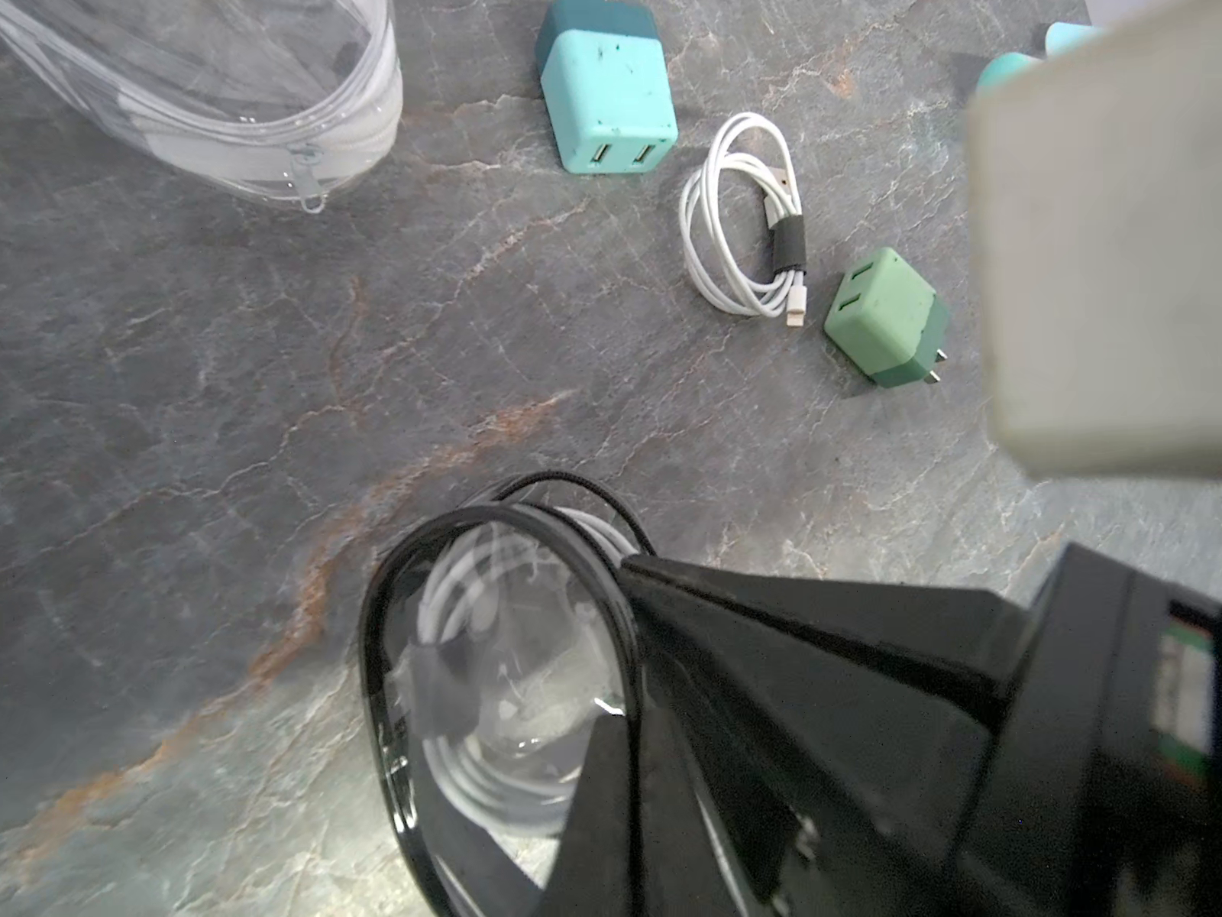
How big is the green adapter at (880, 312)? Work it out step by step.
True size ≈ 5.4 cm
Opposite edges: (845, 277), (933, 365)
Apparent size = √((933 - 845)² + (365 - 277)²) = 124 px
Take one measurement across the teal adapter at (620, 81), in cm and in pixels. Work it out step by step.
True size ≈ 4.4 cm
Opposite edges: (545, 96), (667, 73)
Apparent size = √((667 - 545)² + (96 - 73)²) = 124 px
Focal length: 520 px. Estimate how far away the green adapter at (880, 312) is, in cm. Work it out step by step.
Distance = focal length · true size / apparent size = 520 · 5.4 / 124 = 22.6 cm
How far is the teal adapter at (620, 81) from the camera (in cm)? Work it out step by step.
Distance = focal length · true size / apparent size = 520 · 4.4 / 124 = 18.5 cm
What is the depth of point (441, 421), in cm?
16.7
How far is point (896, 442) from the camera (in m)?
0.26
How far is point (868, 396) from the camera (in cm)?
25.0
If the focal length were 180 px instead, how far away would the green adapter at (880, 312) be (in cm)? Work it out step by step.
Distance = focal length · true size / apparent size = 180 · 5.4 / 124 = 7.8 cm
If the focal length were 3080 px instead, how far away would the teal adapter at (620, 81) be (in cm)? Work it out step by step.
Distance = focal length · true size / apparent size = 3080 · 4.4 / 124 = 109.3 cm
